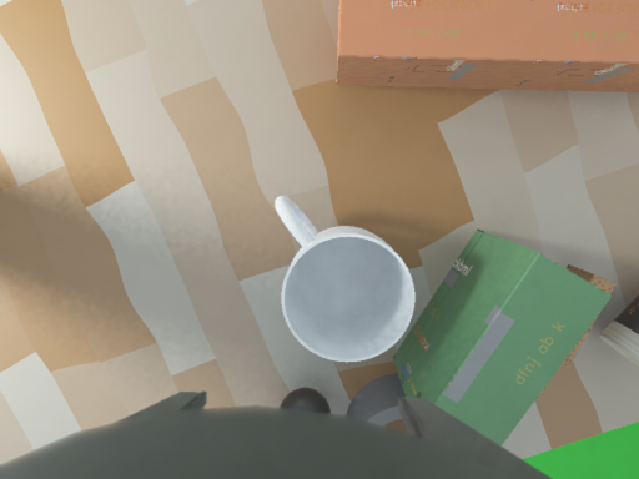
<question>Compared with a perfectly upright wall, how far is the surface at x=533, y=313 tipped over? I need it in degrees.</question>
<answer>90°</answer>
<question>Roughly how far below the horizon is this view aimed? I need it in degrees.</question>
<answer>81°</answer>
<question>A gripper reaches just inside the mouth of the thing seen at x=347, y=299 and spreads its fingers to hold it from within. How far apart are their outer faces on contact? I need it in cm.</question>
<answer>8.2 cm</answer>
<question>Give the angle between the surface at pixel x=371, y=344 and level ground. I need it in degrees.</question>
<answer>89°</answer>
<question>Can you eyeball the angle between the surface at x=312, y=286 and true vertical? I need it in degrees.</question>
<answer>90°</answer>
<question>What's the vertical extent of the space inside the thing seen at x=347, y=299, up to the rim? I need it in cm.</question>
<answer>6.5 cm</answer>
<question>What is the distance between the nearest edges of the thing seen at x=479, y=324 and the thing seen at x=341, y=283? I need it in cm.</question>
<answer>2.9 cm</answer>
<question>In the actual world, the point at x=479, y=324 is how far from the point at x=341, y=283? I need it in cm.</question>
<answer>11.6 cm</answer>
